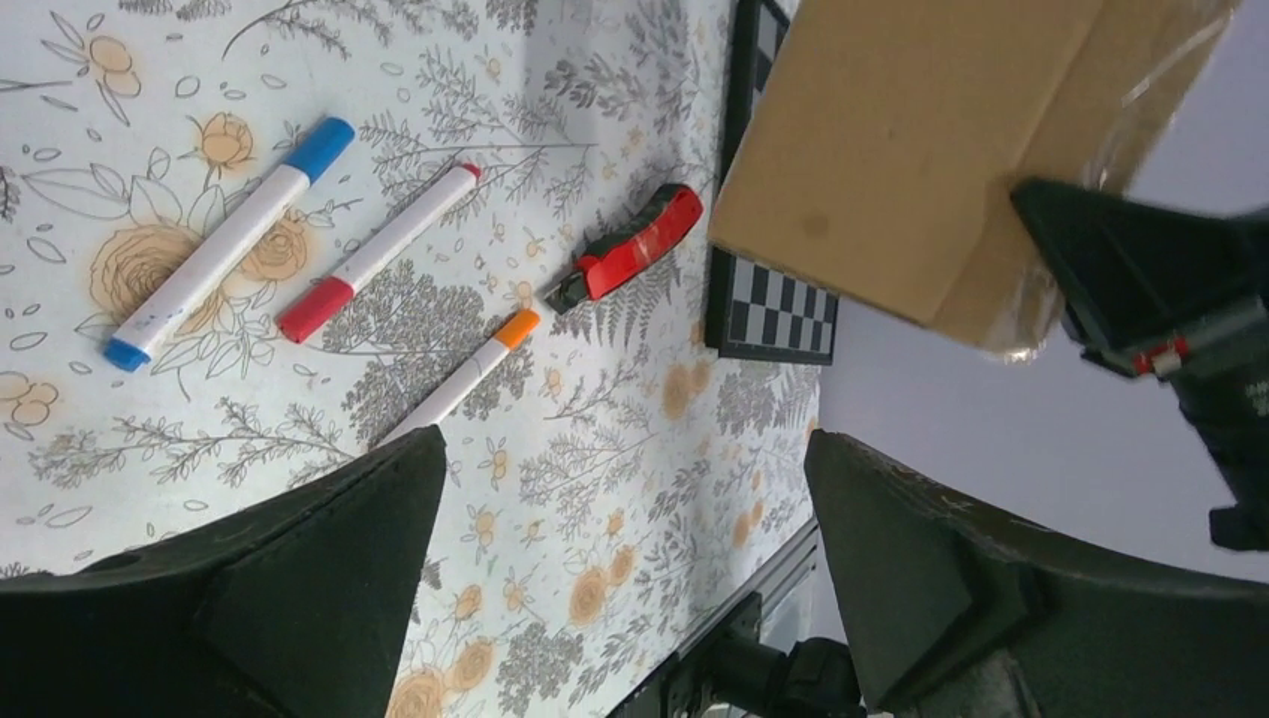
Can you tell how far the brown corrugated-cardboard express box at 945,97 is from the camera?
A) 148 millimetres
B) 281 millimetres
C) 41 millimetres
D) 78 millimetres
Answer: B
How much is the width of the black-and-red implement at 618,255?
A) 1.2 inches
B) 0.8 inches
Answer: A
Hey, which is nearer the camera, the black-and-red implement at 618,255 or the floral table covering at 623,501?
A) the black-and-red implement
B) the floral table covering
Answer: A
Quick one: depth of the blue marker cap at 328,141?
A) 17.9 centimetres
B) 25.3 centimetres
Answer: B
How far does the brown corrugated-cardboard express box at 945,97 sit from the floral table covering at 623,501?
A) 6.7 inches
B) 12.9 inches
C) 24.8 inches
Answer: B
